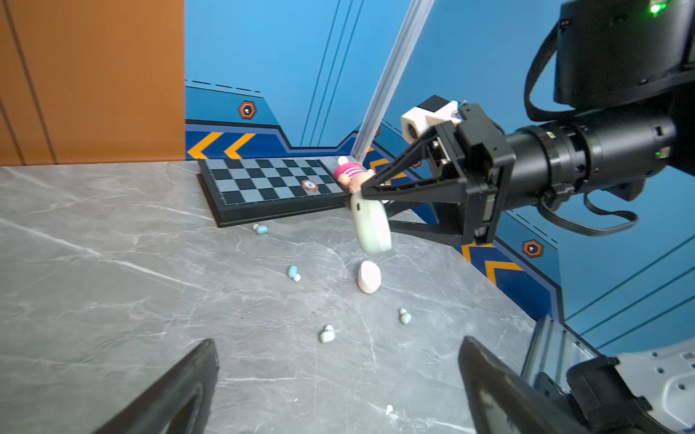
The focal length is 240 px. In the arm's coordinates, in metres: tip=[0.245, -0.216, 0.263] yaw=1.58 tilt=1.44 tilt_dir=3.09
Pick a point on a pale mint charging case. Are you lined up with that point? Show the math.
Pale mint charging case: at (370, 225)
Spot straight below the gripper: below the picture
Offset right in the picture ≈ 0.035 m
Offset up in the picture ≈ 0.107 m
Picture right, in the arm's axes = (cos(yaw), sin(yaw)) = (cos(1.58), sin(1.58)) = (-0.009, 1.000)
Picture up, in the arm's axes = (-sin(yaw), cos(yaw)) = (-1.000, -0.009)
Move = offset right × picture right + offset up × picture up = 0.035 × (-0.009, 1.000) + 0.107 × (-1.000, -0.009) = (-0.107, 0.034) m
Goal = tip + move = (0.245, -0.216) + (-0.107, 0.034) = (0.138, -0.182) m
Distance to move = √((-0.107)² + 0.034²) = 0.112 m
Lined up (within 0.02 m)? 0.112 ≥ 0.02, so no
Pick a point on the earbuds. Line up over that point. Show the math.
Earbuds: at (327, 335)
Spot straight below the gripper: below the picture
Offset right in the picture ≈ 0.076 m
Offset up in the picture ≈ 0.148 m
Picture right, in the arm's axes = (cos(yaw), sin(yaw)) = (cos(1.58), sin(1.58)) = (-0.009, 1.000)
Picture up, in the arm's axes = (-sin(yaw), cos(yaw)) = (-1.000, -0.009)
Move = offset right × picture right + offset up × picture up = 0.076 × (-0.009, 1.000) + 0.148 × (-1.000, -0.009) = (-0.149, 0.075) m
Goal = tip + move = (0.245, -0.216) + (-0.149, 0.075) = (0.096, -0.141) m
Distance to move = √((-0.149)² + 0.075²) = 0.167 m
Lined up to begin with (within 0.02 m)? 0.167 ≥ 0.02, so no
